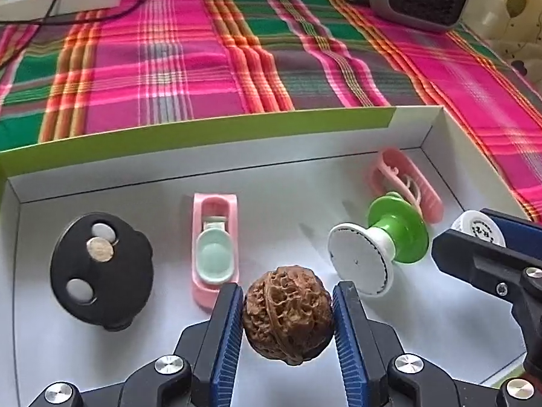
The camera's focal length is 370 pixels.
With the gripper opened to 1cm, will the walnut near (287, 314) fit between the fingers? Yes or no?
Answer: no
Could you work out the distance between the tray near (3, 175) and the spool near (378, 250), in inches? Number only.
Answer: 6.5
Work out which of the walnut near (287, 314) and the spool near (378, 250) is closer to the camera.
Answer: walnut
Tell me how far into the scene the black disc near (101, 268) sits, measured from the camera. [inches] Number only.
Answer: 4.7
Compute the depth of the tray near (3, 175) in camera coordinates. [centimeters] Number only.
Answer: 13.1
